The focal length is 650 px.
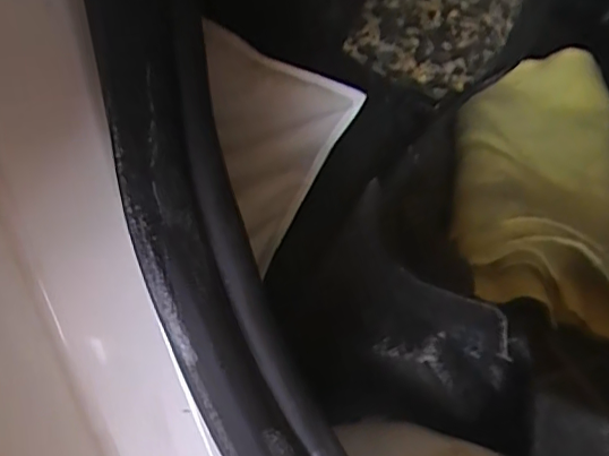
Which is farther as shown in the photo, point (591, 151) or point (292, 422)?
point (591, 151)

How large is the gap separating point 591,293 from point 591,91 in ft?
0.738

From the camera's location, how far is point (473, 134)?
0.484 meters

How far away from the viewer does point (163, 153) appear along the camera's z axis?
0.159 m

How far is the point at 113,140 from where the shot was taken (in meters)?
0.151

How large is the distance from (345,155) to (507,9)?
12.2 centimetres

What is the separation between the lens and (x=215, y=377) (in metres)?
0.174

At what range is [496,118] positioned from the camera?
529 mm

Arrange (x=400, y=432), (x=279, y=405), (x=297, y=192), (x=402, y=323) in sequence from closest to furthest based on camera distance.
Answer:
1. (x=279, y=405)
2. (x=402, y=323)
3. (x=400, y=432)
4. (x=297, y=192)

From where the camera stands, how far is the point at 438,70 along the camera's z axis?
1.148ft

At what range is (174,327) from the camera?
17.1 cm

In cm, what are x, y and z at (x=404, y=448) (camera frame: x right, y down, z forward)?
(3.9, 8.6, 25.5)

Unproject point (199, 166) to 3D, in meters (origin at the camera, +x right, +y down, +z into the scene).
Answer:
(-0.028, -0.016, 0.172)

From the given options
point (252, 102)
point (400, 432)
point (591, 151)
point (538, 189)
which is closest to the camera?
point (400, 432)

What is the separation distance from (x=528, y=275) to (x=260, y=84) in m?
0.187

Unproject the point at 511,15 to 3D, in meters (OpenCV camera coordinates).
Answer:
(0.117, -0.121, 0.367)

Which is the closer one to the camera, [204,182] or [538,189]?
[204,182]

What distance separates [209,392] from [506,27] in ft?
0.939

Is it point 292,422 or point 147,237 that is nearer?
point 147,237

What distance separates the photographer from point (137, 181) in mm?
158

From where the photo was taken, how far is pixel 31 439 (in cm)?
19.0

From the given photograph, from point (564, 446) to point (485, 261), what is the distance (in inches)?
6.57

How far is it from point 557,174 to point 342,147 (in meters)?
0.198
